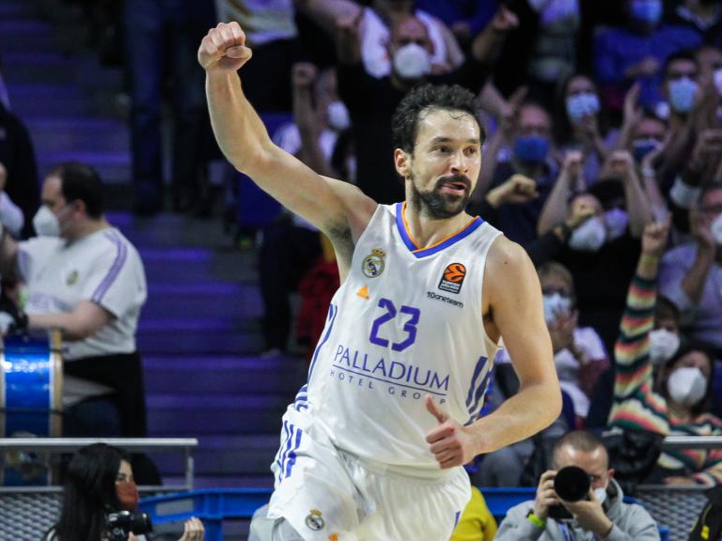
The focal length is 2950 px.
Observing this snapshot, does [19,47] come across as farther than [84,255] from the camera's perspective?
Yes

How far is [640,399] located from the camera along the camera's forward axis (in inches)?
583

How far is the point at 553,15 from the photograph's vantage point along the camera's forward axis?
22.1m

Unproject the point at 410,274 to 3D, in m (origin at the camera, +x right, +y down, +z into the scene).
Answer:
(0.15, 0.01, 9.01)

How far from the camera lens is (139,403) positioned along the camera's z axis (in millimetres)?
15375

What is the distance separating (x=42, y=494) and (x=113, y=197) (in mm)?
8121

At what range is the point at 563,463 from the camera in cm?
1265

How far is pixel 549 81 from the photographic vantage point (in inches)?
878

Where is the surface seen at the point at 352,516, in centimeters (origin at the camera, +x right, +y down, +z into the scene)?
(-3, 74, 884)

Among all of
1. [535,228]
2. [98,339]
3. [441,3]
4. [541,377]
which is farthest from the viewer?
[441,3]

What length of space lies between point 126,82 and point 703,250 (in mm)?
5601

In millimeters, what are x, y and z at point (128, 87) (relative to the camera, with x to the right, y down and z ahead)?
(-1687, -1326, 21369)

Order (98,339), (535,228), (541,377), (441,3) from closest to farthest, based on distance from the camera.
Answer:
1. (541,377)
2. (98,339)
3. (535,228)
4. (441,3)

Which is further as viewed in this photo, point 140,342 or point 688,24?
point 688,24

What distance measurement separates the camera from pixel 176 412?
18.0 metres

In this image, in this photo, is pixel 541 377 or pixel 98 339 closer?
pixel 541 377

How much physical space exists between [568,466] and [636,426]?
2591 mm

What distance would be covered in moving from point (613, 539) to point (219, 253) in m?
8.64

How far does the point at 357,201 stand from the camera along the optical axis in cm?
935

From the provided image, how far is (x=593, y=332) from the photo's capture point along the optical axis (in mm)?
17044

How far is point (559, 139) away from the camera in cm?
2047

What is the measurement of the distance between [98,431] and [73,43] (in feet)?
33.3

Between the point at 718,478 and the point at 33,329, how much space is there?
11.4 feet
